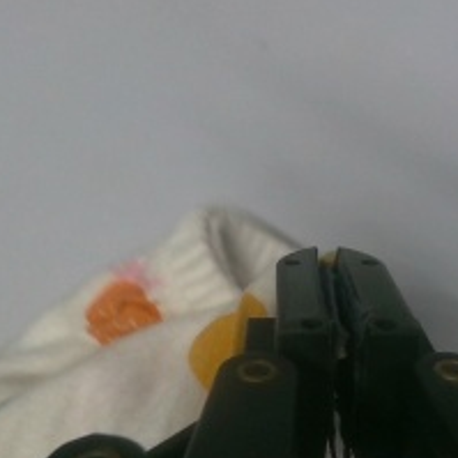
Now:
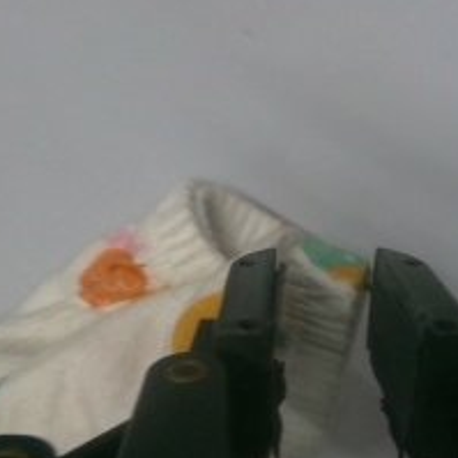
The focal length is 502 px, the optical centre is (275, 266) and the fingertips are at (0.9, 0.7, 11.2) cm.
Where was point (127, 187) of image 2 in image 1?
[134, 212]
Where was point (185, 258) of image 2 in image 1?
[203, 295]
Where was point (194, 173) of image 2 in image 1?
[205, 199]
